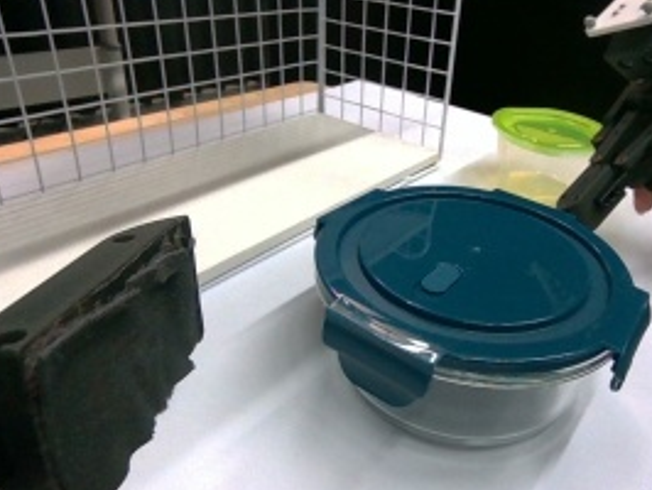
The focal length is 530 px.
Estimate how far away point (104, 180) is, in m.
0.395
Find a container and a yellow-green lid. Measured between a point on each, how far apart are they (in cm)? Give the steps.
Container: at (486, 302), depth ≈ 22.5 cm
Yellow-green lid: at (552, 131), depth ≈ 45.8 cm
Gap across the image ≈ 14.4 cm
Depth gap = 45.8 - 22.5 = 23.3 cm
Total distance = √(gap across the image² + depth gap²) = √(14.4² + 23.3²) = 27.4 cm
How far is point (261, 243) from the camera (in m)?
0.344
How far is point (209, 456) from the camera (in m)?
0.220
